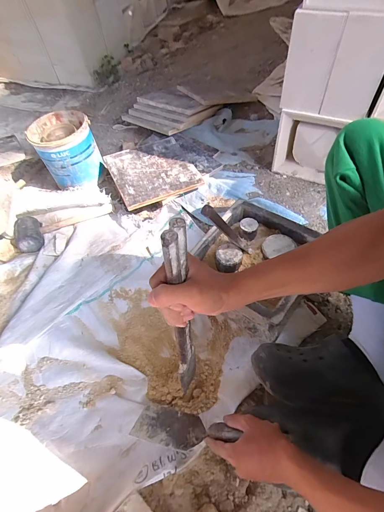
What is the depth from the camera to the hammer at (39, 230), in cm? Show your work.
Edge pixels: (14, 226), (112, 211)
Real size across the line of sight ≈ 29.3 cm
Size in the image = √((112 − 14)² + (226 − 211)²) = 99 px
Focal length ≈ 280 px
Distance = focal length × real size ÷ size in the image = 280 × 29.3 ÷ 99 = 82.9 cm
